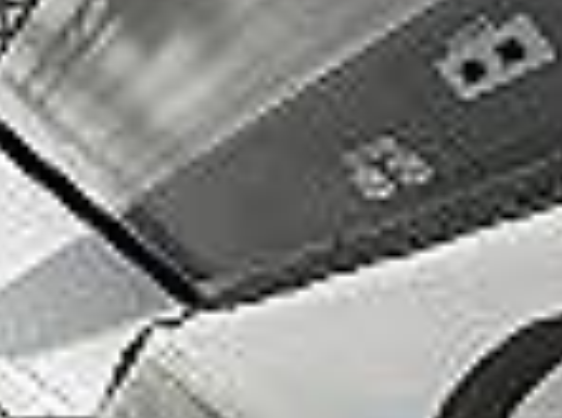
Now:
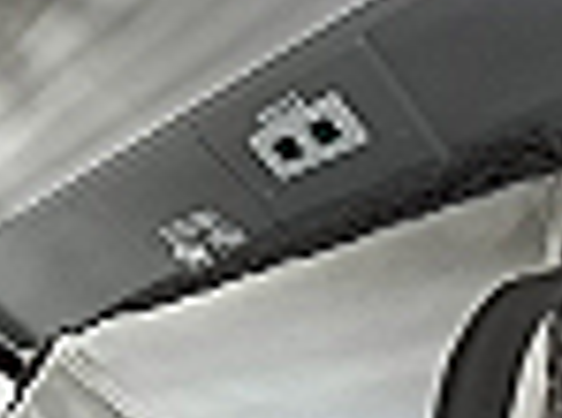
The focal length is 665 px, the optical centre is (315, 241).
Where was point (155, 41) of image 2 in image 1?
out of view
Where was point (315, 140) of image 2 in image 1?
[500, 60]
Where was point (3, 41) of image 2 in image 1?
out of view
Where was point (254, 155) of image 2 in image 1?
[440, 79]
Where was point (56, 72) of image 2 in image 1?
[249, 17]
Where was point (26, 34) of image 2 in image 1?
out of view
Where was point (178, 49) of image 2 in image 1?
out of view
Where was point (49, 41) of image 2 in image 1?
out of view
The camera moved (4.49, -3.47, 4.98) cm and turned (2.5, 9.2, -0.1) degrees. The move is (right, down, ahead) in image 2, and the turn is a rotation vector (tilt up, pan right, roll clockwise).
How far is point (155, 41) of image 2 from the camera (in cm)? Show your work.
In image 1: out of view, so can't triangulate
Depth by eye ≈ 40.7 cm
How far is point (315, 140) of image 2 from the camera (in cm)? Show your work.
In image 1: (500, 60)
Lens distortion: small
Corrected for the turn = (500, 60) rotated by (-2.5, -9.2, 0.1) degrees = (388, 96)
Disparity in x = 388 - 315 = 73 px
Pixels from centre = 388 - 315 = 73 px
Depth = (focal length × move right - pixels from centre × move ahead) / disparity = (665 × 4.49 - 73 × 4.98) / 73 = (2985.85 - 363.54) / 73 = 2622.31 / 73 = 35.9 cm
